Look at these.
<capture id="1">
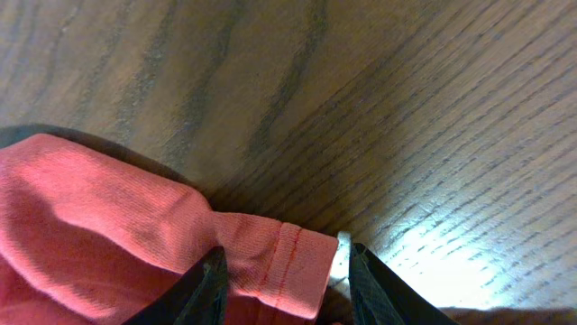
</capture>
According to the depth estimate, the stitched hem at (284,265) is four inches from the camera.
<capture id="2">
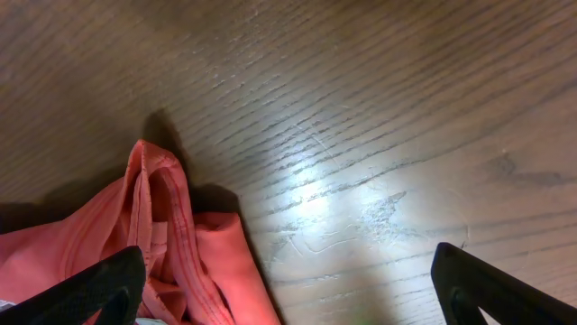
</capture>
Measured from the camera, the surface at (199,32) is six inches away.
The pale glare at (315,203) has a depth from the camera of seven inches.
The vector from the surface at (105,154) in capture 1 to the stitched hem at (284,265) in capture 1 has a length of three inches.
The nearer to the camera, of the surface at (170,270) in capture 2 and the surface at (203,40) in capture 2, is the surface at (203,40) in capture 2.
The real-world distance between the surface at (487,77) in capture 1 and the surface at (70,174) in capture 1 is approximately five inches.
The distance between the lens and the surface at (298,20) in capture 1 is three inches.
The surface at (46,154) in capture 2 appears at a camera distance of seven inches.
